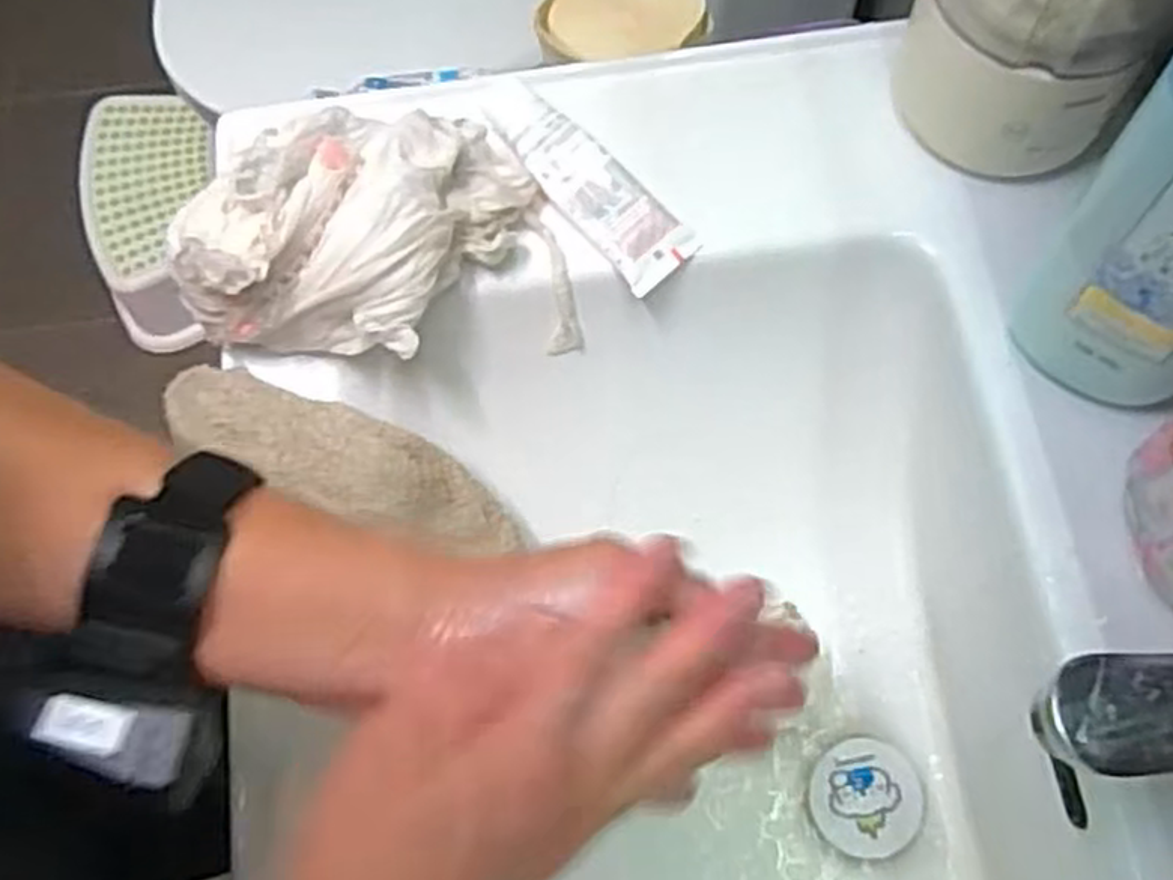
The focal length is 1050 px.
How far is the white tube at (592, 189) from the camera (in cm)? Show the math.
Edge pixels: (496, 84), (673, 275)
True size ≈ 13.7 cm
Size in the image = √((673 - 496)² + (275 - 84)²) = 260 px
Distance = focal length · true size / size in the image = 1050 · 13.7 / 260 = 55.3 cm
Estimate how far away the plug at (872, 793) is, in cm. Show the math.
Edge pixels: (865, 735), (865, 866)
True size ≈ 7.4 cm
Size in the image = 866 - 735 = 131 px
Distance = focal length · true size / size in the image = 1050 · 7.4 / 131 = 59.3 cm
